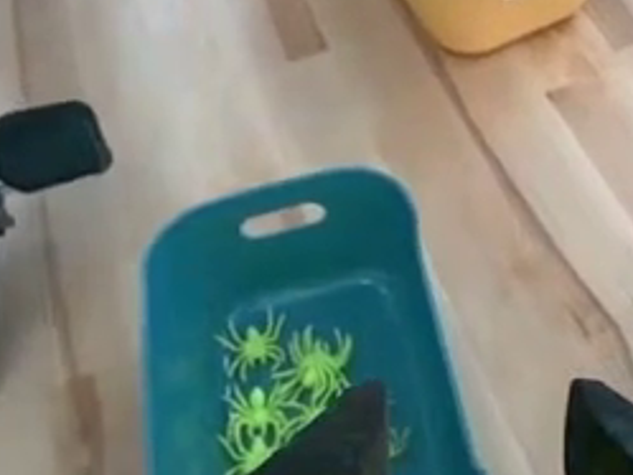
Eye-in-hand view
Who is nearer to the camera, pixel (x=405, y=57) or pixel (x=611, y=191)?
pixel (x=611, y=191)

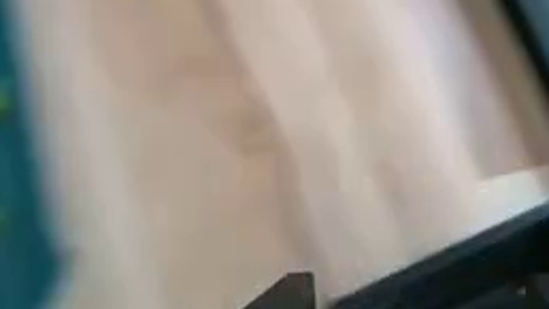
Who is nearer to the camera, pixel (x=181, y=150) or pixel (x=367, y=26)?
pixel (x=181, y=150)

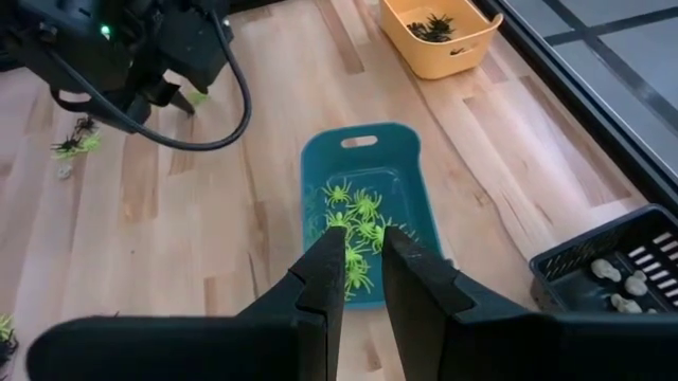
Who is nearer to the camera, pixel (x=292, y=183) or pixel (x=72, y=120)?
pixel (x=292, y=183)

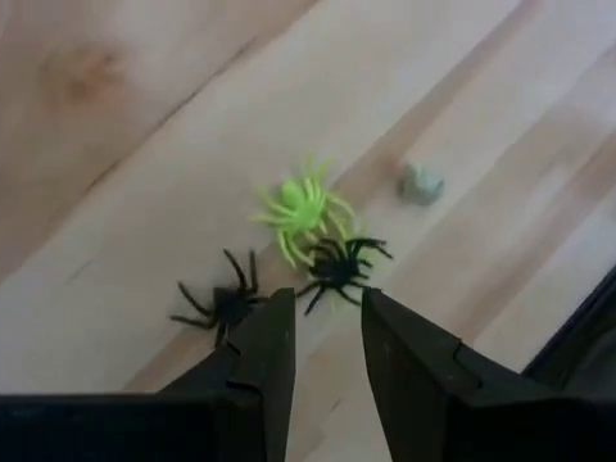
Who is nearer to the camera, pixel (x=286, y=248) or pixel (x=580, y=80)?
pixel (x=286, y=248)

